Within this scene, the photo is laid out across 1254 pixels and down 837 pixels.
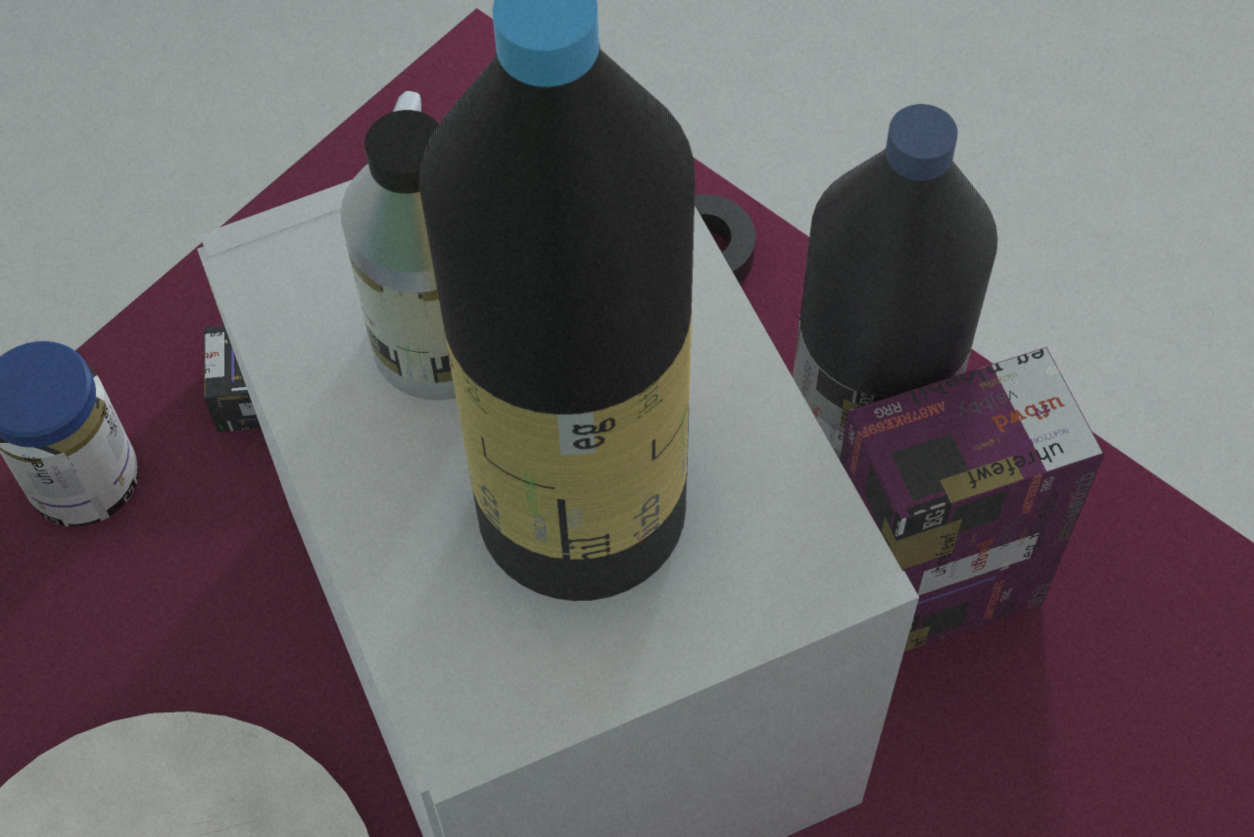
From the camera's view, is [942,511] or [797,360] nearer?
[942,511]

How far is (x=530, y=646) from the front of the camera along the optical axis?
0.803 metres

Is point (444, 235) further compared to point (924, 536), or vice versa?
point (924, 536)

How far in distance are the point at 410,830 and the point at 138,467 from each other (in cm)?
27.0

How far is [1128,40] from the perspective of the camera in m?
2.479

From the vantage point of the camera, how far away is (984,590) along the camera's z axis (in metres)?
1.041

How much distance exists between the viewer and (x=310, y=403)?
86.0cm

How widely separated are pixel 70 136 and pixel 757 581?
181.8 centimetres

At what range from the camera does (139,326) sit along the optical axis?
46.81 inches

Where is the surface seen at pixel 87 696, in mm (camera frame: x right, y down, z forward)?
(-292, 150, 1073)

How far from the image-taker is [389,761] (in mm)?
1053

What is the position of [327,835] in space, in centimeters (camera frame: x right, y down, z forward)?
(-15.4, 21.4, 101.7)

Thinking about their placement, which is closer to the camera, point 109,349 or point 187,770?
point 187,770

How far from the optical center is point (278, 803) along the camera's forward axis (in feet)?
3.379

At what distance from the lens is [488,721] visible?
787mm

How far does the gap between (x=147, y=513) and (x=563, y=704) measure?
422 millimetres

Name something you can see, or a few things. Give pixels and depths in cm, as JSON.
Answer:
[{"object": "jar", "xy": [63, 435], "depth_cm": 104.0}, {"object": "box", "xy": [975, 487], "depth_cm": 93.1}]

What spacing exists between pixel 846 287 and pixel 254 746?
39.6cm
